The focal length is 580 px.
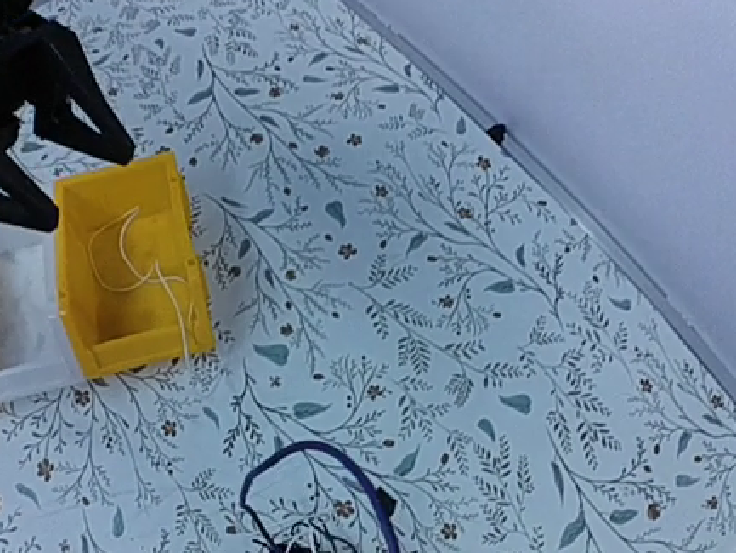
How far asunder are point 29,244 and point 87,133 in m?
0.314

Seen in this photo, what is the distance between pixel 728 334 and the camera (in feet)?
1.766

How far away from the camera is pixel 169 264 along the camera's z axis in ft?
1.755

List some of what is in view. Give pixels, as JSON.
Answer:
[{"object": "pale cream cable", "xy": [118, 247]}]

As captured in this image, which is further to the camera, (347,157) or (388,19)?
(388,19)

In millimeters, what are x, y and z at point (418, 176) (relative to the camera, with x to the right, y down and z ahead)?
(55, -108, 617)

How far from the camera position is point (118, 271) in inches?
20.69

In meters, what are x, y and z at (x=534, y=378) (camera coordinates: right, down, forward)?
(0.156, 0.095, 0.522)

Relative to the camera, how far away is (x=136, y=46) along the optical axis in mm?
678

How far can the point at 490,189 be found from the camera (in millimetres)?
619

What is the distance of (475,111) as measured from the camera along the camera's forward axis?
0.695m

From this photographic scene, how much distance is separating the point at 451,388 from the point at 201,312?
0.228 meters

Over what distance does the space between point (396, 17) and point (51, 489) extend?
68.3 centimetres

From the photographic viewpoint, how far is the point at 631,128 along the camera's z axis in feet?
1.719

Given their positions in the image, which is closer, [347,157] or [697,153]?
[697,153]

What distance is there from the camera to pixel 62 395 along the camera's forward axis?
0.469 m

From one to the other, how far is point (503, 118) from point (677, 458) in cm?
43.3

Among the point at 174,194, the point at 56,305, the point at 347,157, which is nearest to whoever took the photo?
the point at 56,305
